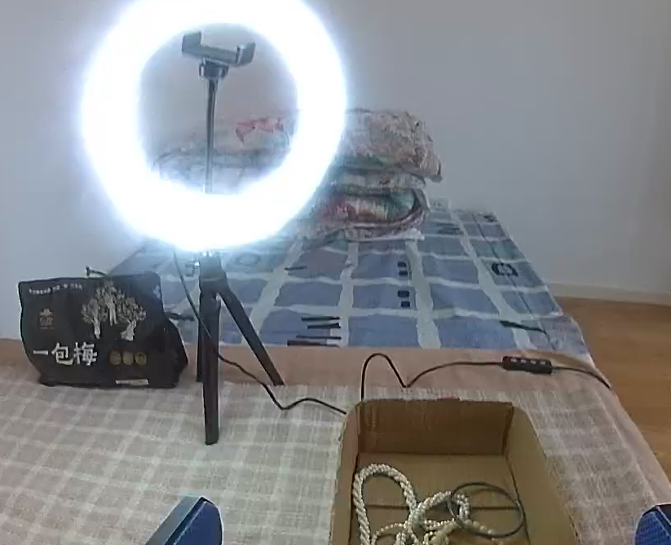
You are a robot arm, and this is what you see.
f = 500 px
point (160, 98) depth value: 136.9 centimeters
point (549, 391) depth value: 59.5 centimeters
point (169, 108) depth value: 143.8 centimeters
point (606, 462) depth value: 44.4 centimeters
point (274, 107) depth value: 165.9 centimeters
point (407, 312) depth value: 88.0 centimeters
